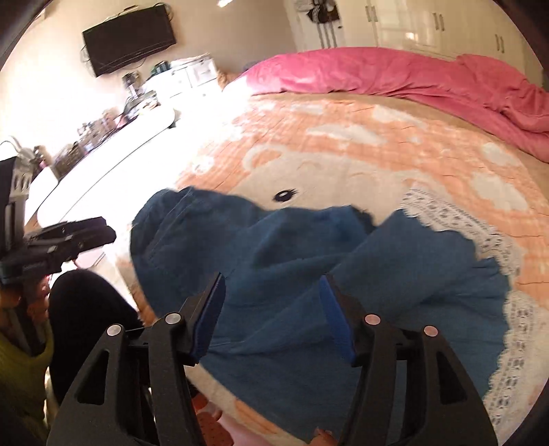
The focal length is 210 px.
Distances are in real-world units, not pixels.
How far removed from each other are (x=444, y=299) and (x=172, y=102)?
171.9cm

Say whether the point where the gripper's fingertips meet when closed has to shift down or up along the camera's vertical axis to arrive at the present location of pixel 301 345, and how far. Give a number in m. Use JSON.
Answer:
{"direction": "down", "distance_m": 0.062}

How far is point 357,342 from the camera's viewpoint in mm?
65

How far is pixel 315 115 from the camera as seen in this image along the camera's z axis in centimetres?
50.3

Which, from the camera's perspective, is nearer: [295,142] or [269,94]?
[295,142]

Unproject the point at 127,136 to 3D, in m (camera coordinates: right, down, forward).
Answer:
(-0.940, -0.577, 1.040)

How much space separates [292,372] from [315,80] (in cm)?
88.5

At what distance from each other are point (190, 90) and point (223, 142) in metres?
1.269

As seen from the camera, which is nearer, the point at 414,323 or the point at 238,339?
the point at 414,323

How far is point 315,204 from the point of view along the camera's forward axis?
0.278 meters

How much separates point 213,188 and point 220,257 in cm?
17.2

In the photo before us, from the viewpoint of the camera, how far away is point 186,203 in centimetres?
25.9

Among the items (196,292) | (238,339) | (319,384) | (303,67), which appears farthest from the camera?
(303,67)

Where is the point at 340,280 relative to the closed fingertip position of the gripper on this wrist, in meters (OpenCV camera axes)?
(0.057, 0.010, 0.040)

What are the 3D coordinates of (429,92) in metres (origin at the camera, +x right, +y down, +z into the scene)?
(0.530, -0.451, 0.454)

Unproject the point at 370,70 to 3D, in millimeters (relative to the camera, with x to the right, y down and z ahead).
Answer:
(360, -573, 559)

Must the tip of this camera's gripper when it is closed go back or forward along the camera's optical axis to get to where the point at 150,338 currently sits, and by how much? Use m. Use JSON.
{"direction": "back", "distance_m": 0.070}

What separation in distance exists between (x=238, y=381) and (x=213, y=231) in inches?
6.70

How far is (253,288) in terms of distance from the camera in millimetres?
198

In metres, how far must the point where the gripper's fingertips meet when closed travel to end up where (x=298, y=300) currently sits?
0.055

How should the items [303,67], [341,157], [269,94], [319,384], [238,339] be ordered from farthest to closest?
[269,94]
[303,67]
[341,157]
[238,339]
[319,384]

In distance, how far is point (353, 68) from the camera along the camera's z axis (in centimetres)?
58.6

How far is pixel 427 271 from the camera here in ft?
0.518

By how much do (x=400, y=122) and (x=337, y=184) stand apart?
0.272m

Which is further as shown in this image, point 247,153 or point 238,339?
point 247,153

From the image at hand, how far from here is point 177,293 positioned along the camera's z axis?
8.08 inches

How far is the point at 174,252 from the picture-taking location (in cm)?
22.9
